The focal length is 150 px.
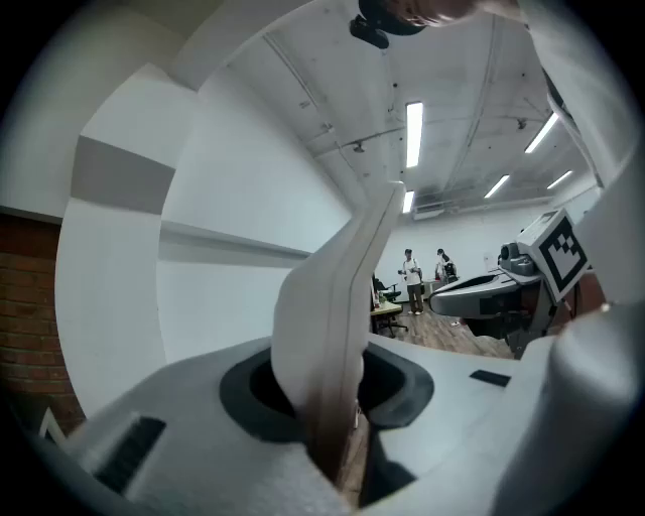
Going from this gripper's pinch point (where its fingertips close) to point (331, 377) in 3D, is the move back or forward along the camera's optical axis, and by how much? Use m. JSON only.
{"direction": "back", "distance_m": 0.053}

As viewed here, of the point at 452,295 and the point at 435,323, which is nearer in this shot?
the point at 452,295

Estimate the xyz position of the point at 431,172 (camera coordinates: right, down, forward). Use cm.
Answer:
(263.0, -198.4, 296.2)

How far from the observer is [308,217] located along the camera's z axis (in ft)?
5.552

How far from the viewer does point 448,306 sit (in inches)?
5.13

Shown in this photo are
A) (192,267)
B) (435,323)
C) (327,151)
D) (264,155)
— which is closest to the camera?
(192,267)

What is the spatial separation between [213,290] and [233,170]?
0.758m

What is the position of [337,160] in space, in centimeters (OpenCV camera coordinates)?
(24.0, -163.4, 239.3)

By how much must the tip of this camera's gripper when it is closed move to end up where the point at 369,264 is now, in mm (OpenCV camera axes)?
(12, -49, -46)

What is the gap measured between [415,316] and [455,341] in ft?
4.901

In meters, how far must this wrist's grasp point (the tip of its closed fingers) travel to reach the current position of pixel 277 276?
1.274

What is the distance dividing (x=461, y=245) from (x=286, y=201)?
531.6cm

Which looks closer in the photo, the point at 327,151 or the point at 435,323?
the point at 327,151

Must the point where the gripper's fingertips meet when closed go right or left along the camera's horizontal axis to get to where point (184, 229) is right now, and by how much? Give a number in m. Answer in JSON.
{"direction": "left", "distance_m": 0.688}

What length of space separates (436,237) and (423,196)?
1399mm

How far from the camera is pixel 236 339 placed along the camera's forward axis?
818mm

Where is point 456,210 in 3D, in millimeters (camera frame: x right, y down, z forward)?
(4249, -1425, 3854)

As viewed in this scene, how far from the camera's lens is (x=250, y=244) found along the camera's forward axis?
1.035 m

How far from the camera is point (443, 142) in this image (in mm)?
2029

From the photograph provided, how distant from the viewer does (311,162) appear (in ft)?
6.772

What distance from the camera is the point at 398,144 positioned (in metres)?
2.212

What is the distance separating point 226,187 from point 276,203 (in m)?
0.473

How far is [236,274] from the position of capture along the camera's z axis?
935 mm

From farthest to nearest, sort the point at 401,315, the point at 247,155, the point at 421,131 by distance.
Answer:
1. the point at 401,315
2. the point at 421,131
3. the point at 247,155

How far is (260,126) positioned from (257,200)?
82.2 centimetres

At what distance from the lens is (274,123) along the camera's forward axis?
131.3 centimetres
